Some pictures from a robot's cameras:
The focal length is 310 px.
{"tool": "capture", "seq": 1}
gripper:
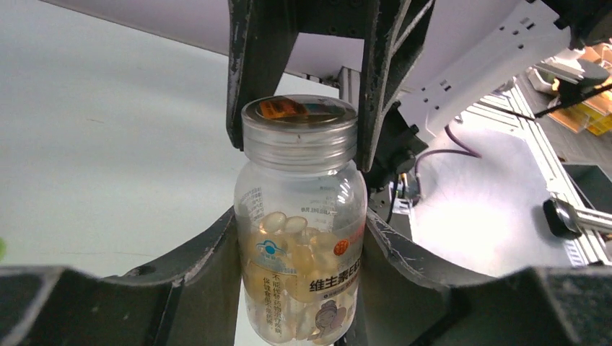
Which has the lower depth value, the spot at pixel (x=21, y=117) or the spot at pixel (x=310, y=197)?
the spot at pixel (x=310, y=197)
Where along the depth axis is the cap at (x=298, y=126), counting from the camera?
9.3 cm
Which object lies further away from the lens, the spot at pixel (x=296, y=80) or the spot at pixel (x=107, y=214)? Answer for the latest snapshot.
the spot at pixel (x=296, y=80)
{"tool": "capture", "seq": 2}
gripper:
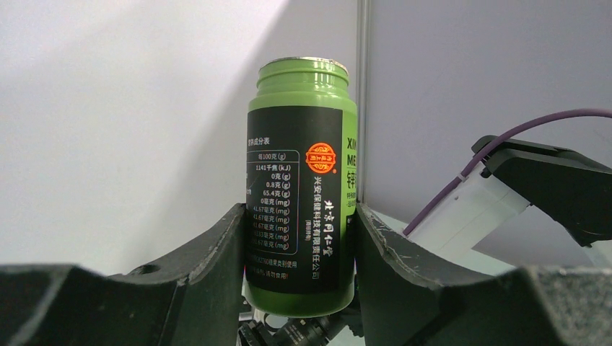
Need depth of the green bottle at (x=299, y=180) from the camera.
11.8 cm
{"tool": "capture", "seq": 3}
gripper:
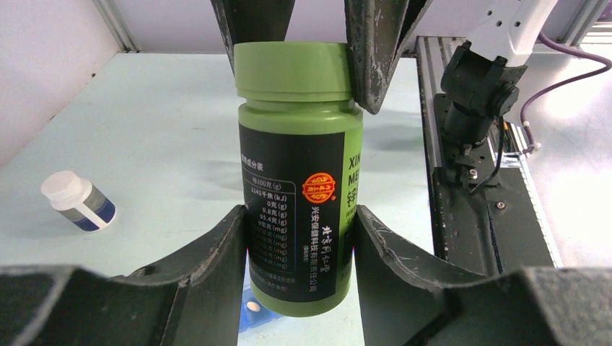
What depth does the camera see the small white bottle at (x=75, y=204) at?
38.9 cm
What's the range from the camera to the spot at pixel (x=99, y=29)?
73.8 cm
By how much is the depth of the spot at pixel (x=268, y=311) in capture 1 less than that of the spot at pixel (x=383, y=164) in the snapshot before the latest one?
89.4 cm
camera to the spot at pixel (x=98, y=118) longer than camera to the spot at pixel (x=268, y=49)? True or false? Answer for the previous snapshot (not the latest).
false
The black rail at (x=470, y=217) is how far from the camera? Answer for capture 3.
40.2 cm
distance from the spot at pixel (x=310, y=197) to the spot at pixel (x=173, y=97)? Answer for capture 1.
51.2 cm
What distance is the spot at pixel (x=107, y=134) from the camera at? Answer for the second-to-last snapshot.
56.4 cm
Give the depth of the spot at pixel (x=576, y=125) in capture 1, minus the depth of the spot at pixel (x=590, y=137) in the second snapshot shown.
218.1 cm
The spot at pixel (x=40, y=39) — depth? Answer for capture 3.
60.3 cm
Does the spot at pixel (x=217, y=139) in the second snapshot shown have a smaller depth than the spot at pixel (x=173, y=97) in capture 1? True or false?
false
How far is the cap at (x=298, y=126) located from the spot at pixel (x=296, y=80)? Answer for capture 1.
59.3 cm
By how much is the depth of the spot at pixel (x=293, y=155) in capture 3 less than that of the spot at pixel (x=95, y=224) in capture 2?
47.0 cm
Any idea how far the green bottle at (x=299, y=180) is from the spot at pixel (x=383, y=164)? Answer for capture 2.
92.4 cm
